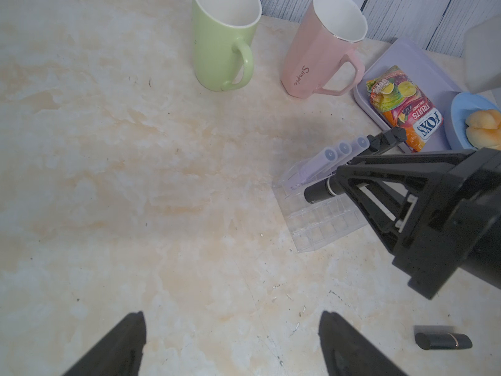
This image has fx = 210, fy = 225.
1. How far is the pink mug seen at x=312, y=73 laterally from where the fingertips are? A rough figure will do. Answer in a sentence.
I need to move sideways to line up with the pink mug seen at x=312, y=73, and the move is 5 inches right.
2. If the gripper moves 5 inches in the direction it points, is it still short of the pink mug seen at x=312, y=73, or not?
yes
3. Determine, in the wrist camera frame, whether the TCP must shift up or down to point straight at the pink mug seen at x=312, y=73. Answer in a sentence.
To aim directly at the pink mug seen at x=312, y=73, the end effector must shift, in its own camera frame, up.
